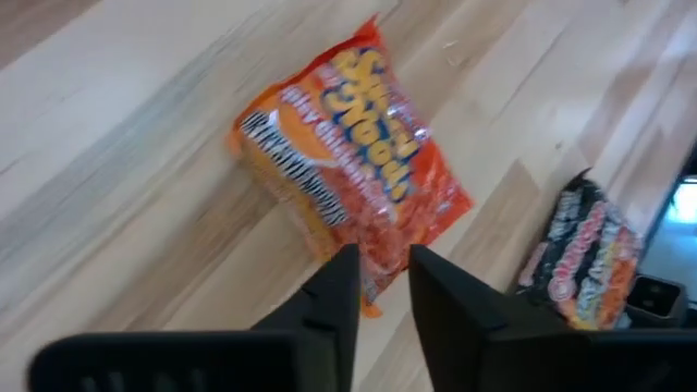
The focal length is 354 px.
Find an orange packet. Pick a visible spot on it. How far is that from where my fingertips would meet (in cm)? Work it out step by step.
Where the fingertips would meet: pixel (384, 261), depth: about 11.0 cm
Orange packet: pixel (343, 164), depth: about 18.5 cm
Ahead = object depth - fingertip depth = 18.5 - 11.0 = 7.5 cm
Right of the fingertips: about -1.4 cm
Down from the fingertips: about -3.8 cm
Straight-line distance = sqrt(ahead^2 + right^2 + down^2) = sqrt(7.5^2 + (-1.4)^2 + (-3.8)^2) = 8.5 cm
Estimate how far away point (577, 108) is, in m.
0.351
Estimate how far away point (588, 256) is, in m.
0.318
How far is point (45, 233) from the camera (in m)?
0.163
